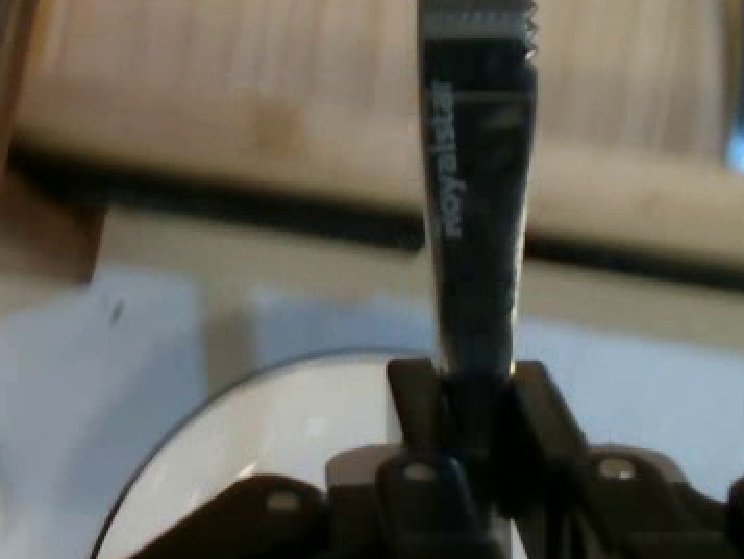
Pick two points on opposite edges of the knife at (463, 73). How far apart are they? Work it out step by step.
Actual size ≈ 1.4 cm
Edges: (419, 73), (534, 73)
Size in pixels = 534 - 419 = 115 px
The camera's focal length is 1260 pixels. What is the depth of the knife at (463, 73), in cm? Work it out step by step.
Depth = focal length * actual size / size in pixels = 1260 * 1.4 / 115 = 15.3 cm
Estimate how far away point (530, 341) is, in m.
0.42
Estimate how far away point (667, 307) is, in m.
0.42
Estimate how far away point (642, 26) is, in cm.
41.6
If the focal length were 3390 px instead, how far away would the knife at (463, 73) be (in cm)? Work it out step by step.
Depth = focal length * actual size / size in pixels = 3390 * 1.4 / 115 = 41.3 cm
